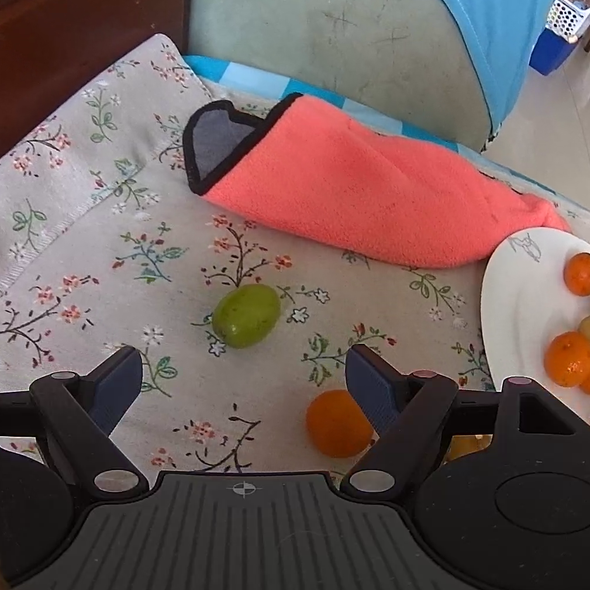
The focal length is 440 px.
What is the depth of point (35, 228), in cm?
24.6
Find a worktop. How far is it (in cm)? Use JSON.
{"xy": [23, 254], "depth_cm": 23.7}
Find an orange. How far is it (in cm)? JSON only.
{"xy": [336, 424], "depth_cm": 17.6}
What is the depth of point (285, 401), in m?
0.204
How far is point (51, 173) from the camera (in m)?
0.252
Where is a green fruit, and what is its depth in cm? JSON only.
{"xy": [247, 324], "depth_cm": 20.5}
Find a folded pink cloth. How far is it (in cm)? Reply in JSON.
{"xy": [362, 196], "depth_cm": 26.5}
